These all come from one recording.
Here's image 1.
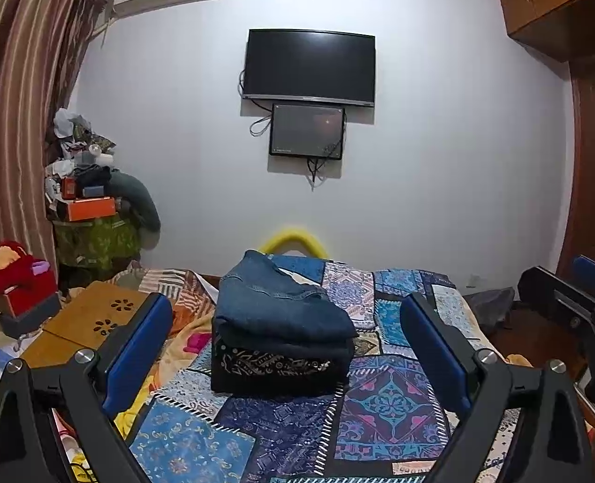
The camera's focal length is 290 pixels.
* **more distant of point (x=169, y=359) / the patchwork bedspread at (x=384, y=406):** Point (x=169, y=359)
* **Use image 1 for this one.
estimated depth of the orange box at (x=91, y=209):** 1163 mm
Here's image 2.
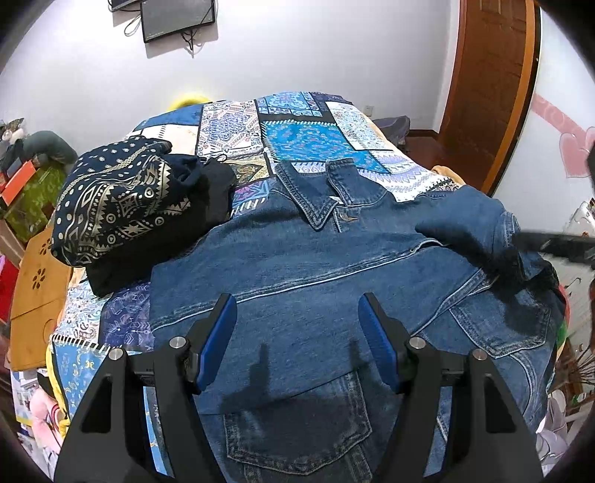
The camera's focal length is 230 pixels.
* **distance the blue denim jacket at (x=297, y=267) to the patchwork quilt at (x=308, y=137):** 404 mm
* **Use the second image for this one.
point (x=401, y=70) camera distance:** 1226 mm
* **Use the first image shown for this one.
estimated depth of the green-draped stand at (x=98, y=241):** 1222 mm
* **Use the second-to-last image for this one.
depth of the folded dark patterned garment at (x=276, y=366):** 453 mm
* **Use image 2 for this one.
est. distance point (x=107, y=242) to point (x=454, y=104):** 2254 mm
